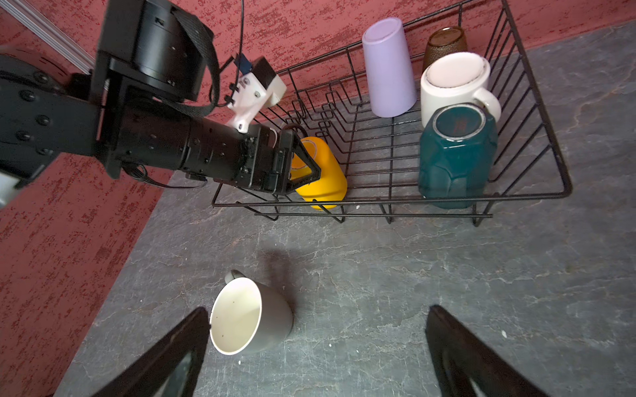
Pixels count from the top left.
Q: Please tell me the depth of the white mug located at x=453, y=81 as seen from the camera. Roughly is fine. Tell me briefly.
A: Along the camera's viewing axis, the white mug located at x=453, y=81 is 0.30 m out.
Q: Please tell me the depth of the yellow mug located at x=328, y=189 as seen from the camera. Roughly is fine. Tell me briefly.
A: Along the camera's viewing axis, the yellow mug located at x=328, y=189 is 0.35 m out.
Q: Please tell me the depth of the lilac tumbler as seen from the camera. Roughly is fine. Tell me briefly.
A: Along the camera's viewing axis, the lilac tumbler is 0.35 m out.
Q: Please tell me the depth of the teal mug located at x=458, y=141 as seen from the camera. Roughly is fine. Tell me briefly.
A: Along the camera's viewing axis, the teal mug located at x=458, y=141 is 0.22 m out.
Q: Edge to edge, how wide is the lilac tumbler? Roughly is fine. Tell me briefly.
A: Width-wise, the lilac tumbler comes in at 0.07 m.
